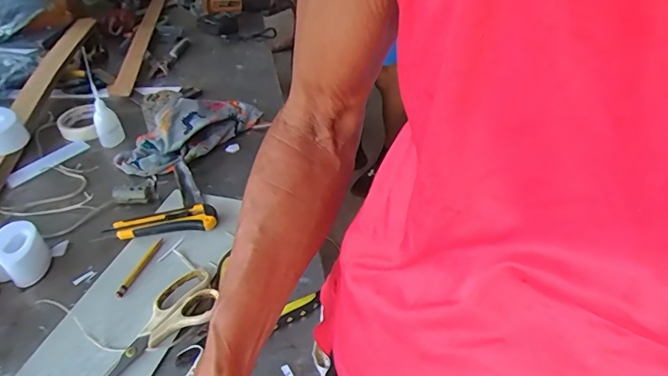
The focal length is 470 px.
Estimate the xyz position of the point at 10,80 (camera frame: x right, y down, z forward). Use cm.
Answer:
(-67.0, -22.2, 95.4)

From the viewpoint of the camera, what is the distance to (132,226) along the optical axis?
24.28 inches

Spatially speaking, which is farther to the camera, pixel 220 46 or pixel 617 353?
pixel 220 46

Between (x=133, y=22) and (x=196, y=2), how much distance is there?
17.9 cm

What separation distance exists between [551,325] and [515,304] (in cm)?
1.8

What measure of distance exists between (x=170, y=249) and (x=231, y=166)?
0.207m

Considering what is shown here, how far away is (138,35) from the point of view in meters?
1.192

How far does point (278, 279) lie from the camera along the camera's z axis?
368 mm

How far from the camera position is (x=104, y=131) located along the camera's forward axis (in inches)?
30.66

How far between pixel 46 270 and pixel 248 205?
36.7 centimetres

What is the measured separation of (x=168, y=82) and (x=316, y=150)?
0.732 meters

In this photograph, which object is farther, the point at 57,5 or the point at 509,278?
the point at 57,5

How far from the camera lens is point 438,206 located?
0.228 m

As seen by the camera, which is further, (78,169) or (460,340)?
(78,169)

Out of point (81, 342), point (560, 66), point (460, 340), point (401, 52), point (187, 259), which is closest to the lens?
point (560, 66)

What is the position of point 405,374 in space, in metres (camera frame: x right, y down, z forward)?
(0.040, 0.104, 0.258)

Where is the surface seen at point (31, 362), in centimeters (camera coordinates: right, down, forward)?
(-31.9, 18.4, 47.2)

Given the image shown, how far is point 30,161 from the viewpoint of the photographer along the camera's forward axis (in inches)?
29.88

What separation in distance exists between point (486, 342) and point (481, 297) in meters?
0.023

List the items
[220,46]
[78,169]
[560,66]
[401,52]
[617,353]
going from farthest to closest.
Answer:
[220,46], [78,169], [401,52], [617,353], [560,66]

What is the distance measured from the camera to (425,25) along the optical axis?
23.3 centimetres

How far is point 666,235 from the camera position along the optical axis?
0.168 metres

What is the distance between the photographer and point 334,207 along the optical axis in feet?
1.328
